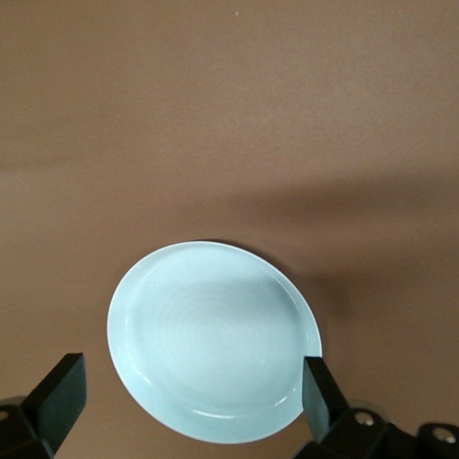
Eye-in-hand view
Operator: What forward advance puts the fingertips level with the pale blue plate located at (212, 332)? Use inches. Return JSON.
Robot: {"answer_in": 6.1}
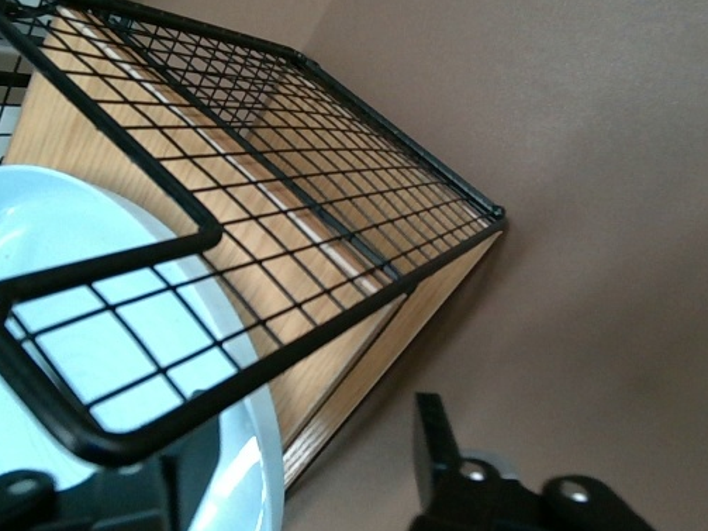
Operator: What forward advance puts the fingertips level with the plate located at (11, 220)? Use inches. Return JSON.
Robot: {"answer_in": 1.8}
